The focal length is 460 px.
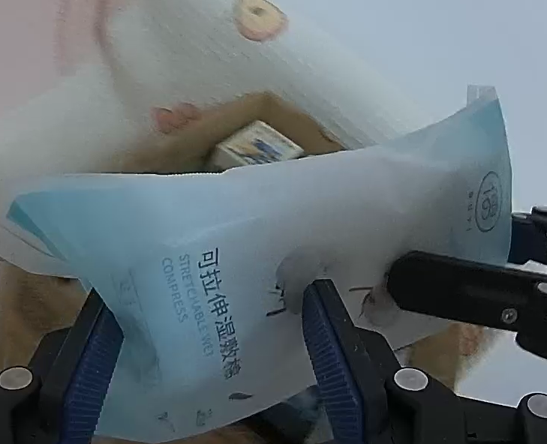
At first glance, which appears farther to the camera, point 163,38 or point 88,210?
point 163,38

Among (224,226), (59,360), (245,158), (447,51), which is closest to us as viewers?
(59,360)

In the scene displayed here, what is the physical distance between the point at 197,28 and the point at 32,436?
17.58 inches

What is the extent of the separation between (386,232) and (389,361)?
54 mm

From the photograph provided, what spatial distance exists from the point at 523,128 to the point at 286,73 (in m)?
0.27

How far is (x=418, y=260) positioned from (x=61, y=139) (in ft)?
1.50

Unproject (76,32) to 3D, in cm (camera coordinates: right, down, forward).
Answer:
(-23.7, -22.8, 48.6)

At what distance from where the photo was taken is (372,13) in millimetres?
475

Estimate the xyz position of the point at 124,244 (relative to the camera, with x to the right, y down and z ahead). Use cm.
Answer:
(-3.4, 0.6, 10.1)

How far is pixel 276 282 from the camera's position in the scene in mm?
123

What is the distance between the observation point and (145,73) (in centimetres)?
48.8

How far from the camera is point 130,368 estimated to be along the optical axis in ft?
0.38

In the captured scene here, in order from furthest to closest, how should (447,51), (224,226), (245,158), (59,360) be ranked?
(447,51), (245,158), (224,226), (59,360)

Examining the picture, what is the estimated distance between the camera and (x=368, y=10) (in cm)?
47.5

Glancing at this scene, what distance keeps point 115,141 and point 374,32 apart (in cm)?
32.8

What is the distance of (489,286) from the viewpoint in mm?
130

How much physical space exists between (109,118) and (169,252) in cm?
46.8

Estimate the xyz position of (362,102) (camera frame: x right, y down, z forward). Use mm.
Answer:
(86, -112, 422)

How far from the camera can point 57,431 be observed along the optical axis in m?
0.07

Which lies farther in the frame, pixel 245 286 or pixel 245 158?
pixel 245 158

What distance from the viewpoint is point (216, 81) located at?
1.501 feet

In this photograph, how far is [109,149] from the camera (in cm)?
51.2

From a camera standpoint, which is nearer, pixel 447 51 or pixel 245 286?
pixel 245 286
